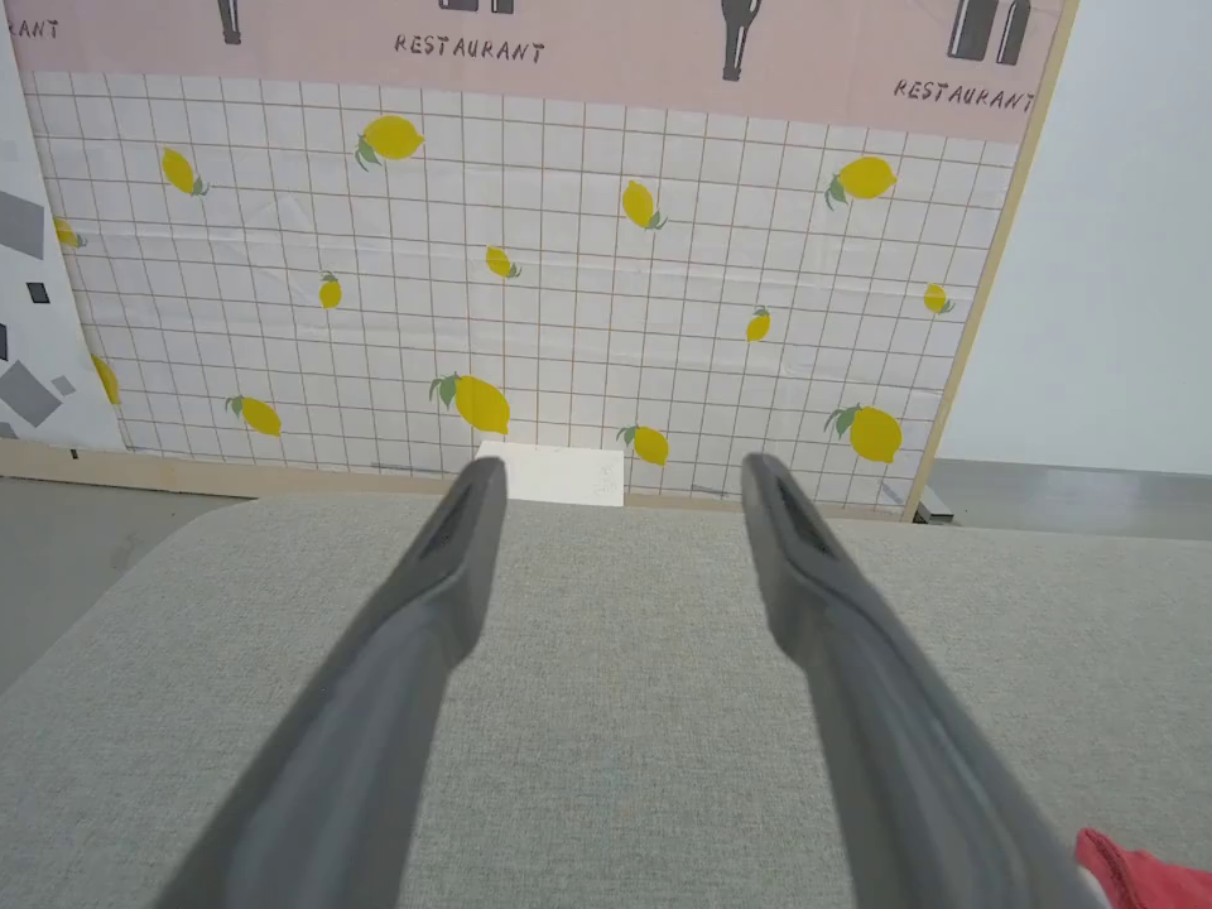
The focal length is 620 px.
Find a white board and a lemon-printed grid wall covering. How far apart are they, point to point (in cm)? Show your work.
White board: pixel (1192, 349), depth ≈ 104.6 cm
Lemon-printed grid wall covering: pixel (626, 263), depth ≈ 83.1 cm
Gap across the image ≈ 101.2 cm
Depth gap = 104.6 − 83.1 = 21.5 cm
Distance = √(gap across the image² + depth gap²) = √(101.2² + 21.5²) = 103.5 cm
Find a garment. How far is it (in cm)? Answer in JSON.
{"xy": [1136, 875], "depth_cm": 19.7}
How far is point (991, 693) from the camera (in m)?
0.292
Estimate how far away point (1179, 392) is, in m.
1.082
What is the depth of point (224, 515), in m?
0.432
